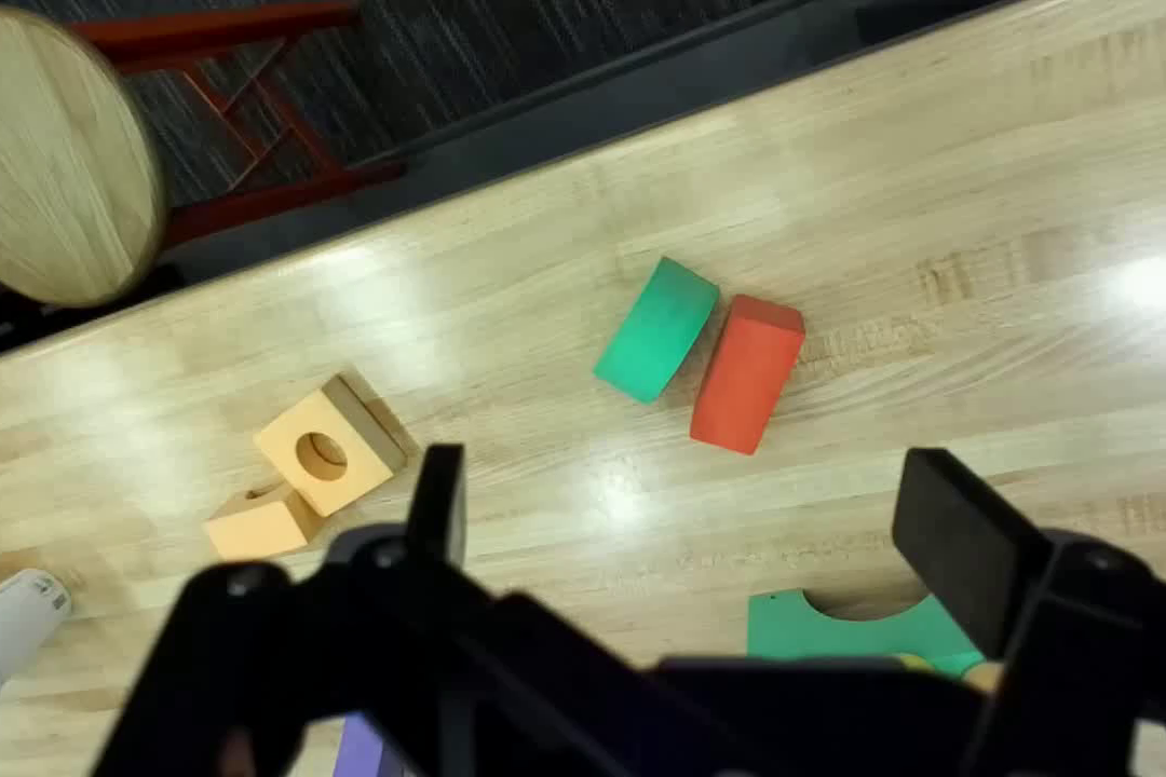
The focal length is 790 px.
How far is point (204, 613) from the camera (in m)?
0.099
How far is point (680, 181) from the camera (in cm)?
41.8
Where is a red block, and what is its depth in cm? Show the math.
Position in the image: (749, 371)
Endpoints: (721, 447), (773, 303)
Span in pixels = sqrt((773 - 721)^2 + (447 - 303)^2) = 153 px
True span: about 8.2 cm
Distance from the camera = focal length * true span / span in pixels = 790 * 8.2 / 153 = 42.3 cm
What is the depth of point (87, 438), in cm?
61.3
